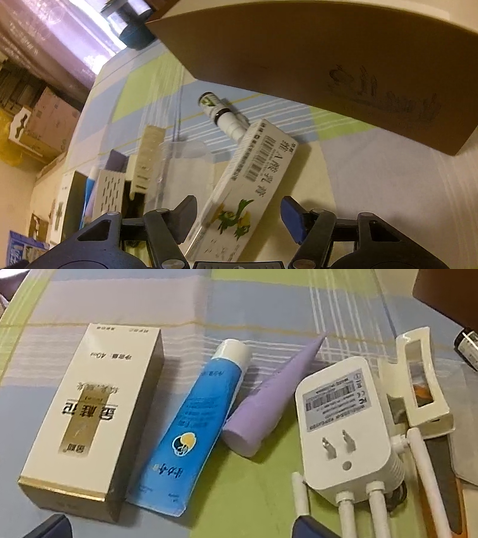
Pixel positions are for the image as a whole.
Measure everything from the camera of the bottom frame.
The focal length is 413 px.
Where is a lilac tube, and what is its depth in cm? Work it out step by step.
Position in the image: (271, 401)
Endpoints: (263, 381), (290, 402)
Size in pixels = sqrt((290 - 263)^2 + (402 - 381)^2) = 34 px
True size: about 2.4 cm
Distance = focal length * true size / size in pixels = 413 * 2.4 / 34 = 29.2 cm
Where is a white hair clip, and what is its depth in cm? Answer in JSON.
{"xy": [418, 385], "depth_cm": 26.3}
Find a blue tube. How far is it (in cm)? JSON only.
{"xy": [191, 435], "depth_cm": 27.5}
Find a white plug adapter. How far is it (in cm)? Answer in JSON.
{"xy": [346, 432], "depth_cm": 23.0}
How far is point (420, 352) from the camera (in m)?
0.27
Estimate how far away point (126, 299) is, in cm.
38.5
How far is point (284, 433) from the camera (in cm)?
28.5
